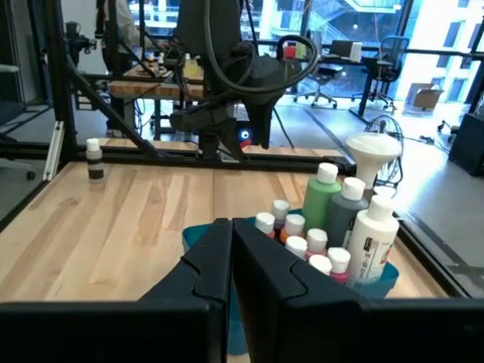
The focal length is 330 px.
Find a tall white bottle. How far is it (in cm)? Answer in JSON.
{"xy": [376, 226], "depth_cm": 39.4}
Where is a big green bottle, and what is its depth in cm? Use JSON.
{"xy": [323, 188], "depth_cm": 47.7}
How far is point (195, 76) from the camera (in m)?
1.82
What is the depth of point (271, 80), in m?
0.36
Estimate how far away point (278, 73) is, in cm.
36.2
